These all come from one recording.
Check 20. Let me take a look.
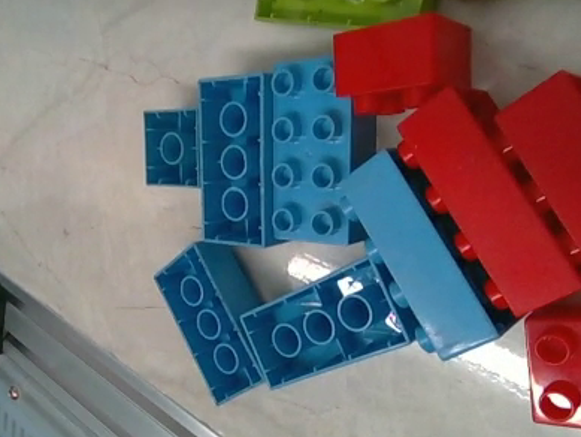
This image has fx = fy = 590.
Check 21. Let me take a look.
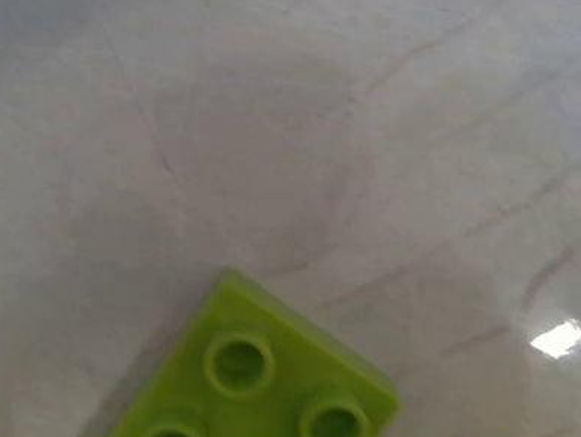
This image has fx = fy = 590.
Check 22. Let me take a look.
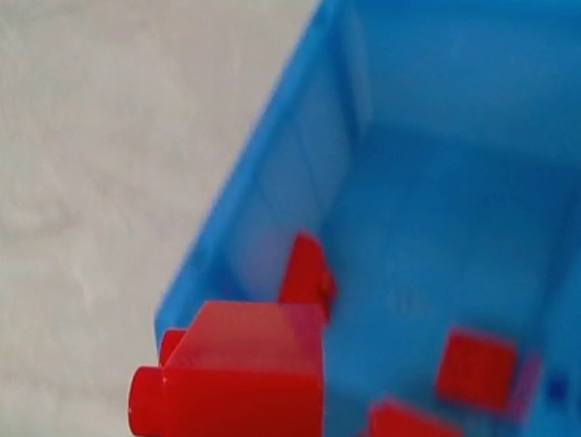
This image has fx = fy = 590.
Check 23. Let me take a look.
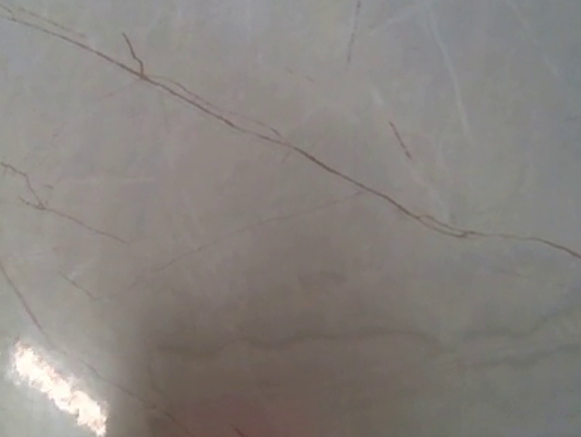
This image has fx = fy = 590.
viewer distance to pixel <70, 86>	10.0 centimetres
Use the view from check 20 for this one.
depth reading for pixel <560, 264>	15.8 centimetres
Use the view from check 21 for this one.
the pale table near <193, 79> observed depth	8.5 centimetres
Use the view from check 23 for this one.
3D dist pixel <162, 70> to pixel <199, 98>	0.8 centimetres
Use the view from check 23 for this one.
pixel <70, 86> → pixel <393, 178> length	5.7 centimetres
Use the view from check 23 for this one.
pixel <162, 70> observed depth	10.0 centimetres
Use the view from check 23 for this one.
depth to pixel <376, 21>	9.9 centimetres
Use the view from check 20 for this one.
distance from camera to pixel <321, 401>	24.1 centimetres
